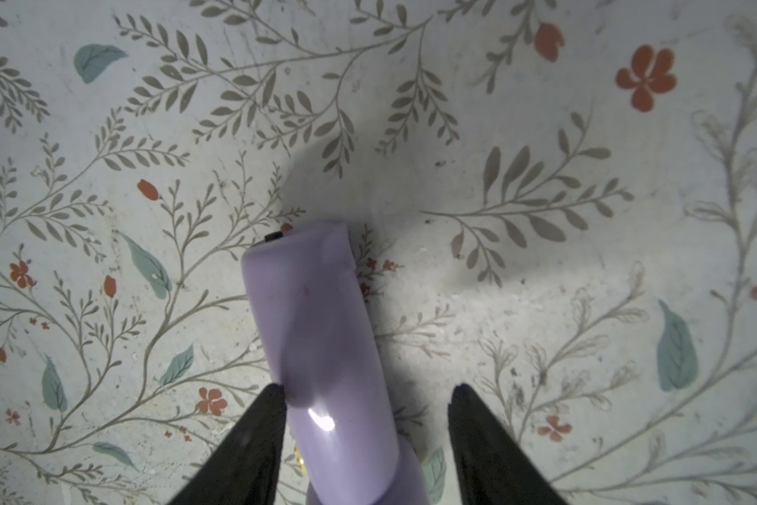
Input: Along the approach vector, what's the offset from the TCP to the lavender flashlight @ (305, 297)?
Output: 1.6cm
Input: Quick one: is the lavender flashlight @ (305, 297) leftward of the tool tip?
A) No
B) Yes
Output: B)
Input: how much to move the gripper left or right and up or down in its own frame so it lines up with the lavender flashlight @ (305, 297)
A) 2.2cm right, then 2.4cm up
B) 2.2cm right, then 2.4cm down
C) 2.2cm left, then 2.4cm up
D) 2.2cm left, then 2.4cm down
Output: C)
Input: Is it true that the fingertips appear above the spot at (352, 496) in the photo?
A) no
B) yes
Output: B)
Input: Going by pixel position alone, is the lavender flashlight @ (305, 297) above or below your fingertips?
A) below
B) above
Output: B)
